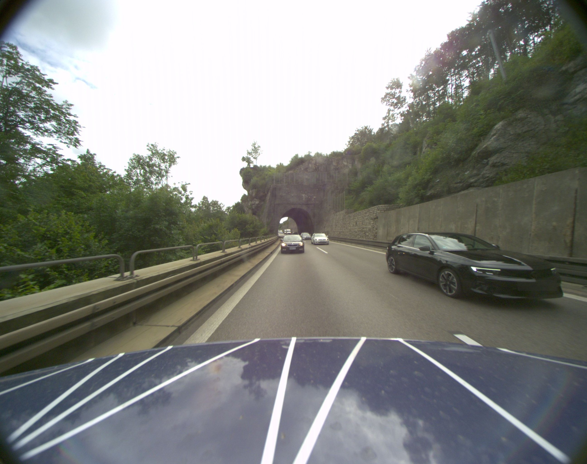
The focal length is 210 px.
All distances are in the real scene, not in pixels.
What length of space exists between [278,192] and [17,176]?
43.0m

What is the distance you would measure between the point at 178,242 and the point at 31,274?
601 centimetres

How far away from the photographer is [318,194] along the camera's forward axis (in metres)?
53.1

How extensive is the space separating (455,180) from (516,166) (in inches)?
117

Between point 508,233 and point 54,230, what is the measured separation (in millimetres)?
19104

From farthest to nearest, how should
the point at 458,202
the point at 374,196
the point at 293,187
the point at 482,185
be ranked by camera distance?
the point at 293,187 > the point at 374,196 > the point at 482,185 > the point at 458,202

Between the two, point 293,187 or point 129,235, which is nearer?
point 129,235

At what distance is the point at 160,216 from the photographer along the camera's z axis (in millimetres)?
13517

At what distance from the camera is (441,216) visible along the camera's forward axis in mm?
10565

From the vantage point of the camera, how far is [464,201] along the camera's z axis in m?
9.20

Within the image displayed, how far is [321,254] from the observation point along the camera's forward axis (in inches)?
583

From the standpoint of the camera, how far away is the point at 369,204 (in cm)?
3374

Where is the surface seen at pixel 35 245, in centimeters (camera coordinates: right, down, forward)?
(-1170, 52, 931)

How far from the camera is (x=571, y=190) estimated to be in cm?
561

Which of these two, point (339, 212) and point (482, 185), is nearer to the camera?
point (482, 185)

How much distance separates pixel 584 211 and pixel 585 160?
5.38 metres

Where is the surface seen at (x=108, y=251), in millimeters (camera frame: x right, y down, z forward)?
(-10991, 1013, 12192)

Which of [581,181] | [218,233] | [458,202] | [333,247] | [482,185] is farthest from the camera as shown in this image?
[218,233]

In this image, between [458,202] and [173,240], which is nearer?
[458,202]

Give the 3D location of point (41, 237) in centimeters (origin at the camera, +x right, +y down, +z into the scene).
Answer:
(-1142, 14, 929)

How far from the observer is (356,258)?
12640 millimetres

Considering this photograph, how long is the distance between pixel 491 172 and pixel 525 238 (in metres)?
6.30

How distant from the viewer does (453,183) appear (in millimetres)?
13187
